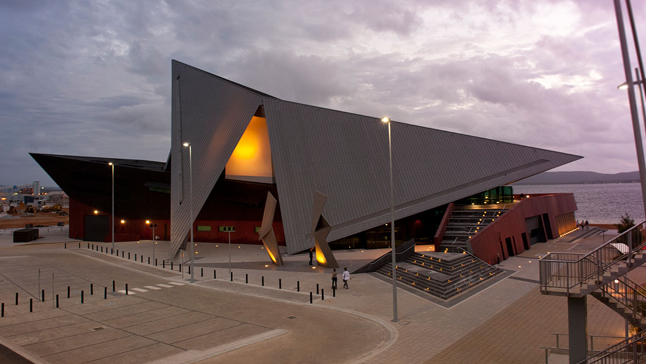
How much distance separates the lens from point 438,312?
18.1m

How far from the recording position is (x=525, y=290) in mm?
22090

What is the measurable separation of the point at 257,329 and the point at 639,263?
1186cm

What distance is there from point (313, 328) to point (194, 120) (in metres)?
30.4

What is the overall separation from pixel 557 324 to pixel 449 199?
59.2 ft

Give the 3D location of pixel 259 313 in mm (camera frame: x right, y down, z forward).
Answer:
(-2714, 5610, 17847)

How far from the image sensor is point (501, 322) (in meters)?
16.5

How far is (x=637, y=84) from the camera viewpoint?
16.6 feet

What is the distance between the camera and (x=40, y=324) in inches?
632

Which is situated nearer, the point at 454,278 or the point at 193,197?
the point at 454,278

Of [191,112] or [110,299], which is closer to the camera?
[110,299]

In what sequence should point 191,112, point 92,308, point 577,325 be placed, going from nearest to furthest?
1. point 577,325
2. point 92,308
3. point 191,112

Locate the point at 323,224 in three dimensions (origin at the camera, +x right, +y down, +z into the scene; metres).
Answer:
(0.01, 2.86, 27.79)

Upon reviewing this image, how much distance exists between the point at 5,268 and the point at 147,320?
20.3m

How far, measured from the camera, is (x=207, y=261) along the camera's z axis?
32.3 m

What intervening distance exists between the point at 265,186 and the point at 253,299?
68.2ft

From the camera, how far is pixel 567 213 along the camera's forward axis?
4681cm

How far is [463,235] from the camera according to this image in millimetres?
31275

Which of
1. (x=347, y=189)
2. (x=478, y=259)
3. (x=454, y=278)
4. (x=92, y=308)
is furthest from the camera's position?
(x=347, y=189)

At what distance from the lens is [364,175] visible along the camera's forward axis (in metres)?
33.9

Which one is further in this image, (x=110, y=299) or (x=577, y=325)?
(x=110, y=299)

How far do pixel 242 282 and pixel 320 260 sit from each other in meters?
6.62

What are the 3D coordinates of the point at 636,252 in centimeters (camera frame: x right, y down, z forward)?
(734, 166, 993)
